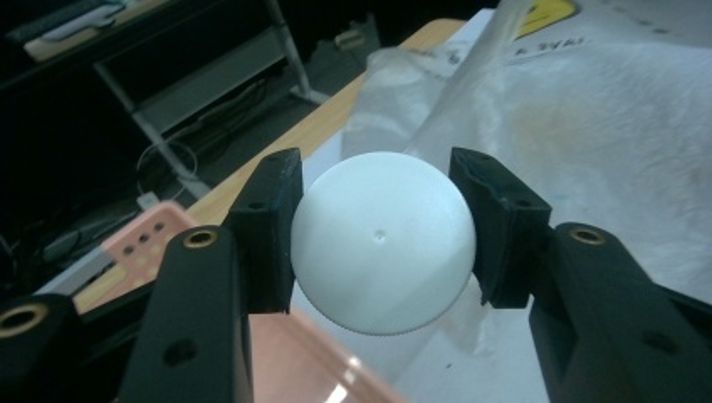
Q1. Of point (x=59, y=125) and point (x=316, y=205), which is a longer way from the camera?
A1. Point (x=59, y=125)

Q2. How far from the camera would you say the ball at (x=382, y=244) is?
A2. 8.7 centimetres

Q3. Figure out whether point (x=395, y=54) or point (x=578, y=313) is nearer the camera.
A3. Point (x=578, y=313)

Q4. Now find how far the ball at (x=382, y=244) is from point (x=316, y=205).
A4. 2.0 centimetres

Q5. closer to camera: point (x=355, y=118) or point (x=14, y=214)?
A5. Point (x=355, y=118)

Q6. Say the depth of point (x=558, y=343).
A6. 7.2 centimetres

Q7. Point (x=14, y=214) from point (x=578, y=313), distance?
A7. 201.6 centimetres

